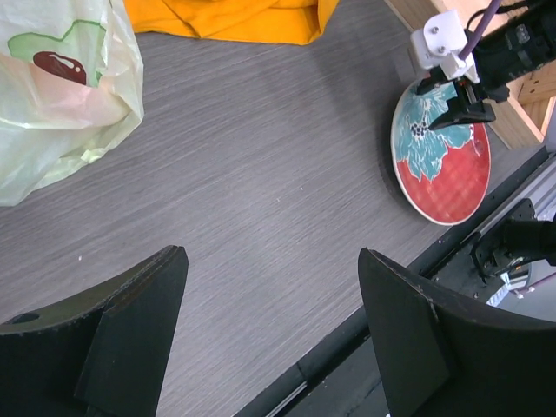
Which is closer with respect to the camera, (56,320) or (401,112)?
(56,320)

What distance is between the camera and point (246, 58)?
37.8 centimetres

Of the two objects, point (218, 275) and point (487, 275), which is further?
point (487, 275)

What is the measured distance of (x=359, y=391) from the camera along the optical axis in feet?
1.394

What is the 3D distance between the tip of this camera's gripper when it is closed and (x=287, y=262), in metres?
0.243

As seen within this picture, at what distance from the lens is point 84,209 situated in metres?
0.297

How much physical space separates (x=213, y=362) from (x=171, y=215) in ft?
0.506

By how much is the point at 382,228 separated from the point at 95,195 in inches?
13.58

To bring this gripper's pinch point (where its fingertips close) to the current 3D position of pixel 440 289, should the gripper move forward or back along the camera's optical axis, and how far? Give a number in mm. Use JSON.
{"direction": "back", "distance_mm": 54}

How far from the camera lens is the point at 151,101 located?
0.328 m

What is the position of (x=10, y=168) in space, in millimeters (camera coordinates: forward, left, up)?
(220, 175, 28)

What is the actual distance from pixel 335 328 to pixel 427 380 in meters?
0.351

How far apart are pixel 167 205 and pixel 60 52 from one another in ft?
0.632

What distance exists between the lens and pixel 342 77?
1.448ft

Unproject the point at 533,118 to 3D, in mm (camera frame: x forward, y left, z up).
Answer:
(599, -453, 163)

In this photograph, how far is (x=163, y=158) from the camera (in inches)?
13.02

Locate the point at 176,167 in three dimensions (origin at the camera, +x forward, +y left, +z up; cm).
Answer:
(33.6, 10.0, 4.2)

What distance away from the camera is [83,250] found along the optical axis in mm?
294

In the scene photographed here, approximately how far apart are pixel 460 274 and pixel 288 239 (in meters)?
0.312

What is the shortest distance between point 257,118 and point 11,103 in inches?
8.97

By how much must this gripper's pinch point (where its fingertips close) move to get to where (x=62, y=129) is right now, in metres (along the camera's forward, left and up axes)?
(0.077, 0.142, 0.073)

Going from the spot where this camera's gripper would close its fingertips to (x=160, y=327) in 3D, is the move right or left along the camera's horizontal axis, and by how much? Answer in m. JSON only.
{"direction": "left", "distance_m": 0.037}

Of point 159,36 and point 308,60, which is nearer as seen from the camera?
point 159,36

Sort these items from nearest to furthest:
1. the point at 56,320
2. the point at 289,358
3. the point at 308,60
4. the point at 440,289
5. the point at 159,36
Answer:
the point at 56,320
the point at 440,289
the point at 159,36
the point at 289,358
the point at 308,60

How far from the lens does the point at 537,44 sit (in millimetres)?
315

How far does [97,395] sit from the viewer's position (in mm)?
75

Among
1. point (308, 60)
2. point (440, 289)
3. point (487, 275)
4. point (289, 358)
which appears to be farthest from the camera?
point (487, 275)
